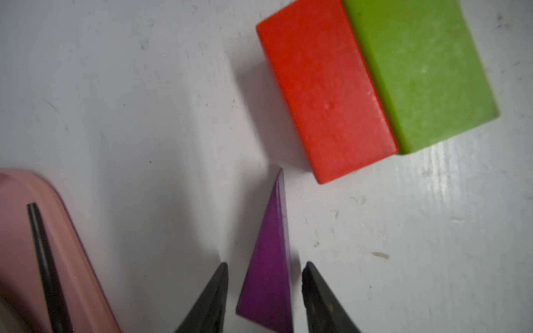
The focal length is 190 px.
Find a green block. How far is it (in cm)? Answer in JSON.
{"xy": [424, 66], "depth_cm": 5.9}
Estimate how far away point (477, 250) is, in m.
0.088
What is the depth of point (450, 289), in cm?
9.2
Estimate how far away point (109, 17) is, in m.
0.107
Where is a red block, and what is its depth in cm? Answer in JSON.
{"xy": [306, 36], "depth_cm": 6.4}
